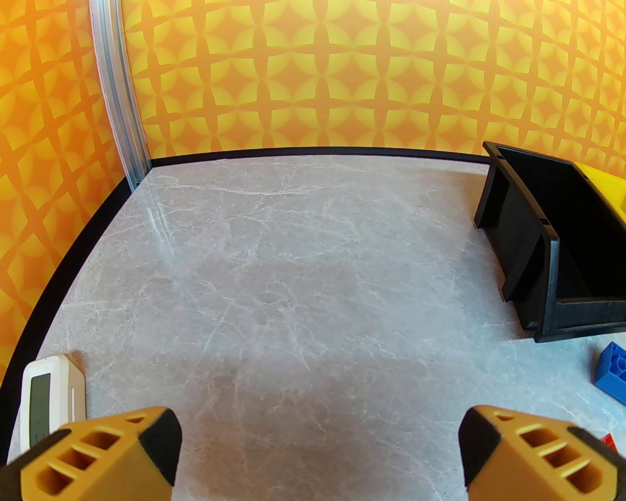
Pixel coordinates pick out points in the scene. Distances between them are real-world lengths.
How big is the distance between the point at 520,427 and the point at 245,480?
0.142m

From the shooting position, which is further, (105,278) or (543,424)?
(105,278)

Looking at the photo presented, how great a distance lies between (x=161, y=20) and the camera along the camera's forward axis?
0.987 feet

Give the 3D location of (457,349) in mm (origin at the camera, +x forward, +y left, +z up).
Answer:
(200, -99, -59)

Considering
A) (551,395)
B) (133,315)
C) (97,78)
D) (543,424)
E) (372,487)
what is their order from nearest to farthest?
(543,424), (372,487), (551,395), (133,315), (97,78)

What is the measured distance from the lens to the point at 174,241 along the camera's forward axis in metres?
0.293

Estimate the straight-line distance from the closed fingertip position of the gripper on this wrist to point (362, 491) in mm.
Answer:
96

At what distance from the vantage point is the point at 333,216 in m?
0.308

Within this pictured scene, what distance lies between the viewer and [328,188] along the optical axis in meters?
0.345

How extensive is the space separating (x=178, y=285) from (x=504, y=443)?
0.248 metres

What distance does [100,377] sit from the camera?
18.8 cm

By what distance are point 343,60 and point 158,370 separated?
0.388 m

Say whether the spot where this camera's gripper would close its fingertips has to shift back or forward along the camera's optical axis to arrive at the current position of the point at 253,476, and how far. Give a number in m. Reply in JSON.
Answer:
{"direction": "forward", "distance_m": 0.056}

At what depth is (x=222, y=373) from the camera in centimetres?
19.6

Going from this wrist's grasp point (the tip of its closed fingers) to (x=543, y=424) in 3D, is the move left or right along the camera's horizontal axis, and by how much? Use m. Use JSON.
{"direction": "right", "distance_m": 0.072}

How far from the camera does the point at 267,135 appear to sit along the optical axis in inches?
16.74

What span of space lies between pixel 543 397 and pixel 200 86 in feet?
1.628

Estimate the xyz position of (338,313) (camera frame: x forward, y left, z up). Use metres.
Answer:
(0.228, -0.019, -0.036)

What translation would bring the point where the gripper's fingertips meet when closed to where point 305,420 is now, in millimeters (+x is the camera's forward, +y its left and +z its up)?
(81, -2, -45)

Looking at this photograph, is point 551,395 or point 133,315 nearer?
point 551,395

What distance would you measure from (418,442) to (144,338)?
0.650 feet

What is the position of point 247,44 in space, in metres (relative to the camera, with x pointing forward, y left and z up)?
(0.336, 0.080, 0.273)

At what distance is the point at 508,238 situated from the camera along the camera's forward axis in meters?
0.234

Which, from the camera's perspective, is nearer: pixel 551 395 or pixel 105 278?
pixel 551 395

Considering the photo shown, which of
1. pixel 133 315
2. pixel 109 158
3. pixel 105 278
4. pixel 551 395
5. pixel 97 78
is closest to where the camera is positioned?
pixel 551 395

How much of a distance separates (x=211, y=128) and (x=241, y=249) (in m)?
0.238

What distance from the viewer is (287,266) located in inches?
10.34
